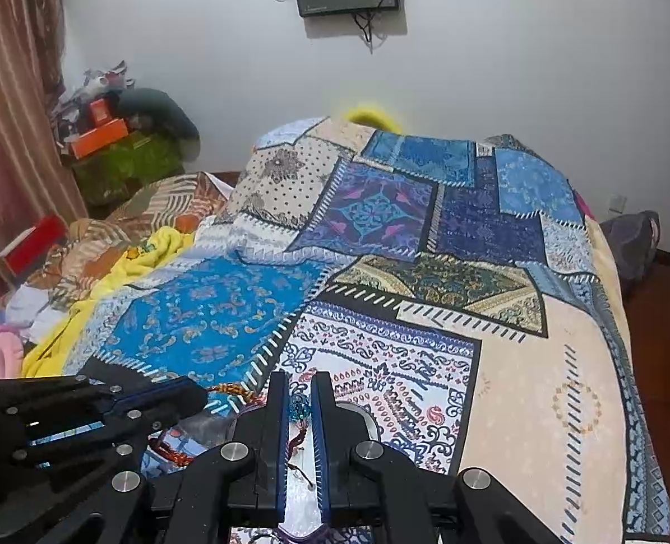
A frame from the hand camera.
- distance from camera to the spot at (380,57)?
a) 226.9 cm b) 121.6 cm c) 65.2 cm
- b
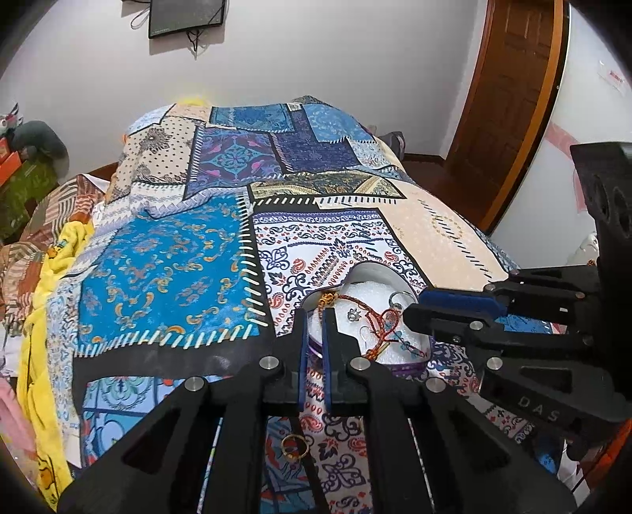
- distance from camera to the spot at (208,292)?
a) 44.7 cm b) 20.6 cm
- b
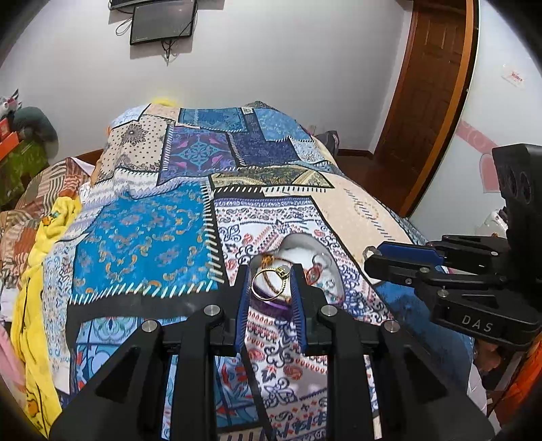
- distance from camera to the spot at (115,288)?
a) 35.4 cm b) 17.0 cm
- b
